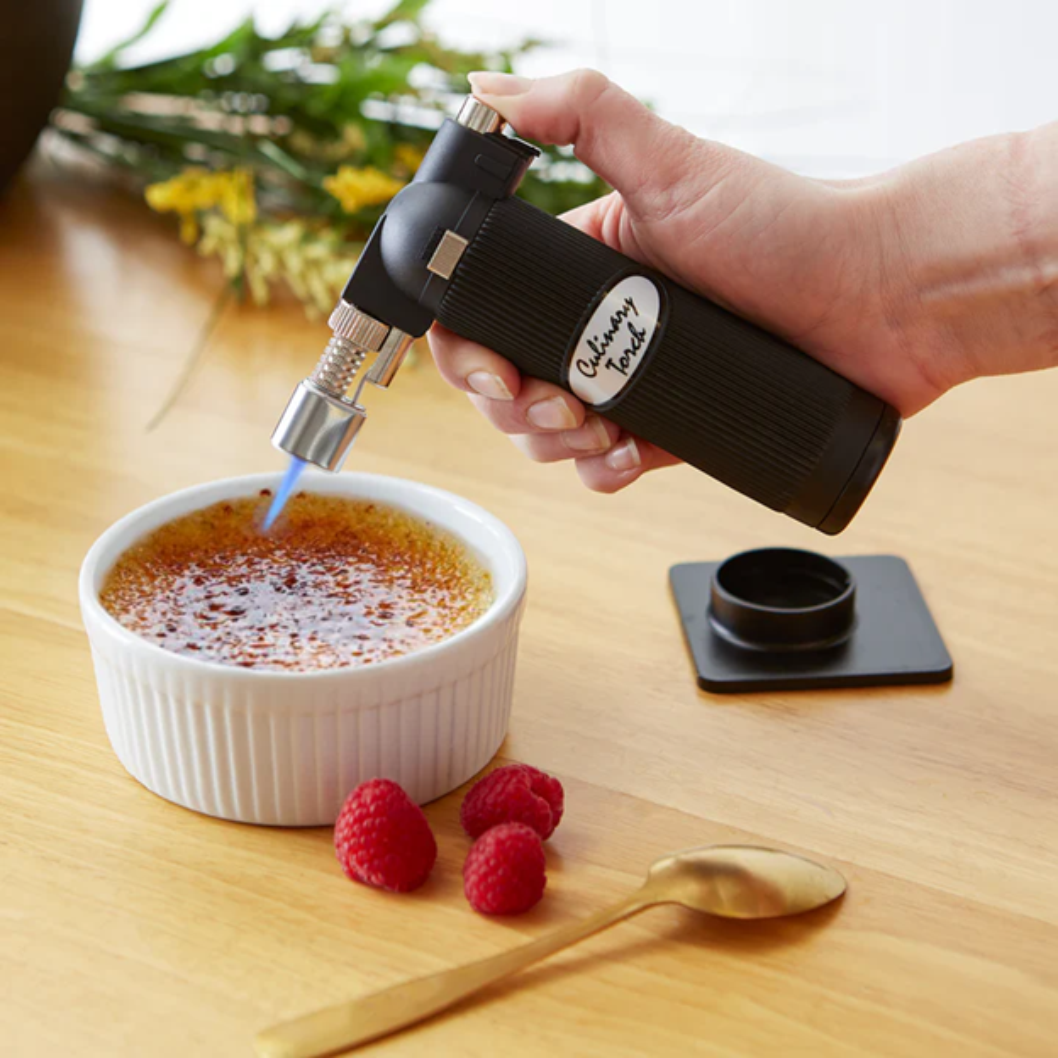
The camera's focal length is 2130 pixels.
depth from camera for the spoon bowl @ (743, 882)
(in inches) Approximately 16.8 inches
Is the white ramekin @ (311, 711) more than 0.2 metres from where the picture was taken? Yes
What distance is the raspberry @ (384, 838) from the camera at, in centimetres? Approximately 42.2 centimetres
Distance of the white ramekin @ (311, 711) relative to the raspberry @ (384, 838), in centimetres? Approximately 3.1 centimetres
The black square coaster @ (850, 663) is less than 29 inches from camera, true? Yes
